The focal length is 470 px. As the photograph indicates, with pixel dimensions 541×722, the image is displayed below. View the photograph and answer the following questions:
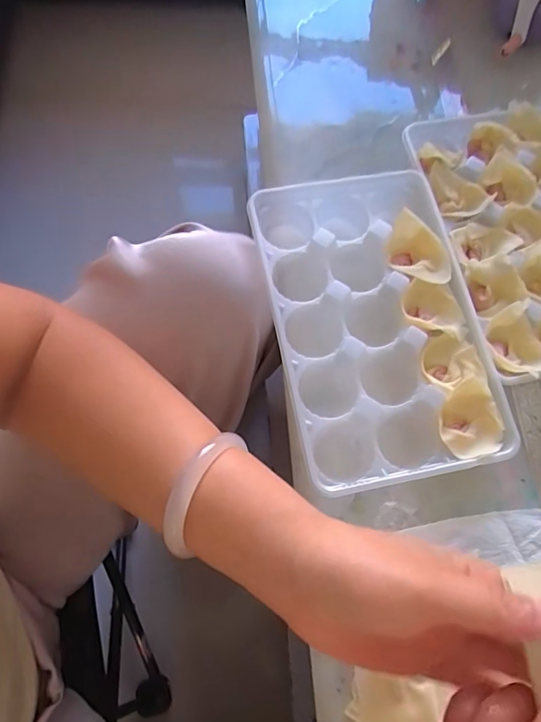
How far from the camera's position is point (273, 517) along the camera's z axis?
218 millimetres

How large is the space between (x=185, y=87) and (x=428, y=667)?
46.86 inches

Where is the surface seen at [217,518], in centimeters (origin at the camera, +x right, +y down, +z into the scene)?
(-2.6, 7.7, 22.4)

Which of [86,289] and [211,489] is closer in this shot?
[211,489]

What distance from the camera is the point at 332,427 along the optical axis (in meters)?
0.310

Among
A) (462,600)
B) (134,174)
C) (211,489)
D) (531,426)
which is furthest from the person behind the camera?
(134,174)

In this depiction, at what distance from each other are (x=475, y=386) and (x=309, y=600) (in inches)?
7.00

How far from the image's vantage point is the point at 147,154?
1.130 m

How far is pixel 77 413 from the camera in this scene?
25.6cm

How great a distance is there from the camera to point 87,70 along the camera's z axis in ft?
3.214

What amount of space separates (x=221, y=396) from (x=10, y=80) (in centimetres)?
86.4

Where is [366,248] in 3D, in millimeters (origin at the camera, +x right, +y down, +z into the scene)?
(73, -83, 364)

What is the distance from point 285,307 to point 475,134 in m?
0.232

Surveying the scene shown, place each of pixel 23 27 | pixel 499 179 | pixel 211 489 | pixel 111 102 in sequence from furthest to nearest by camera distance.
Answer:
pixel 111 102 → pixel 23 27 → pixel 499 179 → pixel 211 489

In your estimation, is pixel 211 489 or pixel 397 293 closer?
pixel 211 489

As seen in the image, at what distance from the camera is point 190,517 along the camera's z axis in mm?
234

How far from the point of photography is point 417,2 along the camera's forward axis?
1.588 feet

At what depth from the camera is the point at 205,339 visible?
0.340 m

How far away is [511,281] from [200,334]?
230 mm

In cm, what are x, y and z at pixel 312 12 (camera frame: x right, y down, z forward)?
(4.1, -33.2, 48.3)

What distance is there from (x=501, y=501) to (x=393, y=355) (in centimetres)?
12.4

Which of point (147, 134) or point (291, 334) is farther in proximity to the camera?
point (147, 134)

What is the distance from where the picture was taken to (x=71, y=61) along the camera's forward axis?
3.111ft
